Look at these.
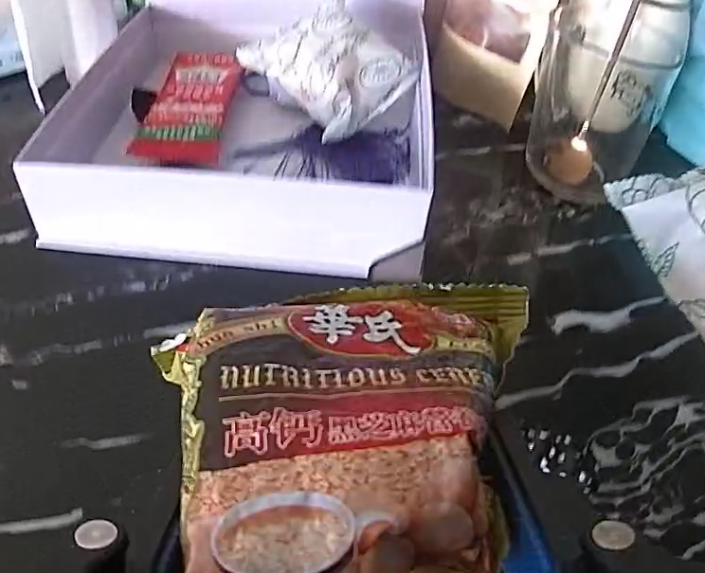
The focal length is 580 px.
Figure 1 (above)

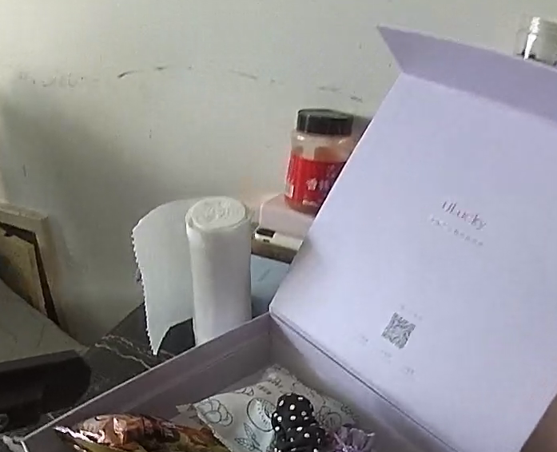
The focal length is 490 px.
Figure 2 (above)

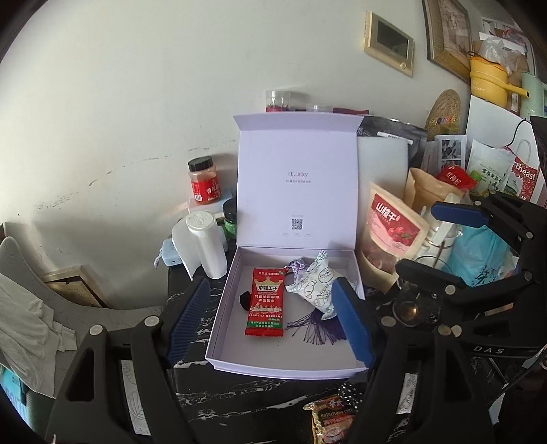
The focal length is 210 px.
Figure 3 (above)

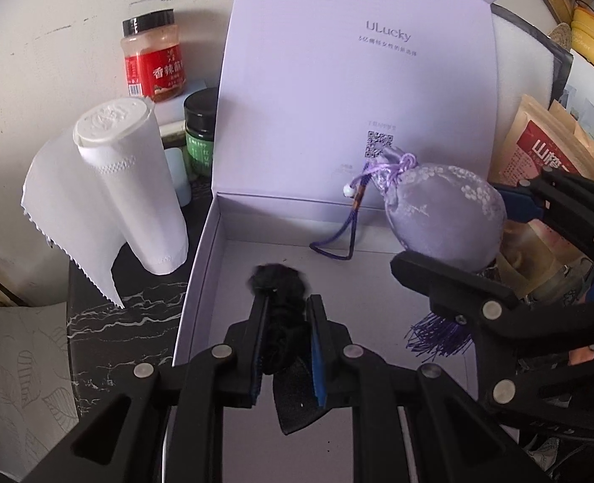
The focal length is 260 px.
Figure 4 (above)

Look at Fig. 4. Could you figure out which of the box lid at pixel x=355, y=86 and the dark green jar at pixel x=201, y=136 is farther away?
The dark green jar
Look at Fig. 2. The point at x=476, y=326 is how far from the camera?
28.9 cm
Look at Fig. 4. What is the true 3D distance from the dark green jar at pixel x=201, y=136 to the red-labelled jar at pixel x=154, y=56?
11.5 cm
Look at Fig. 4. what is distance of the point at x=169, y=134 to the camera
26.3 cm
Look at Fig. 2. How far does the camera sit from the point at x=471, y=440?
27.0 cm
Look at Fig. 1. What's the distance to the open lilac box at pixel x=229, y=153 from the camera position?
37.3 cm
